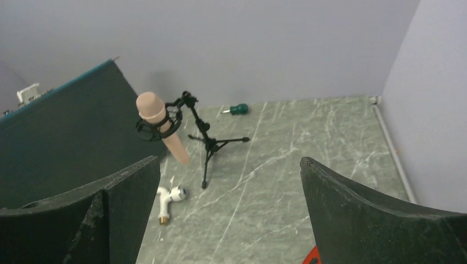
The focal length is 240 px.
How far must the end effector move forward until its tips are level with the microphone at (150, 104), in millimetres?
237 millimetres
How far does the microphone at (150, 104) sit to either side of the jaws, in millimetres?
Left 156 millimetres
